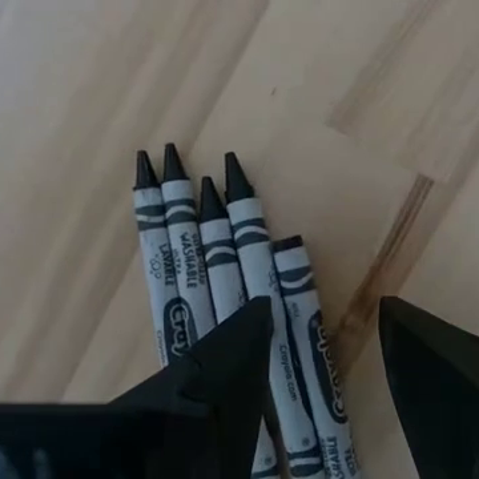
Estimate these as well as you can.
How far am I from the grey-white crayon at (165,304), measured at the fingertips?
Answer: Roughly 4.6cm.
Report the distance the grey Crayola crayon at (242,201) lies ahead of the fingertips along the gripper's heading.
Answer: 1.7cm or so.
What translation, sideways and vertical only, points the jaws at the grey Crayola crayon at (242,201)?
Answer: That's 2.4cm to the left and 2.6cm up.
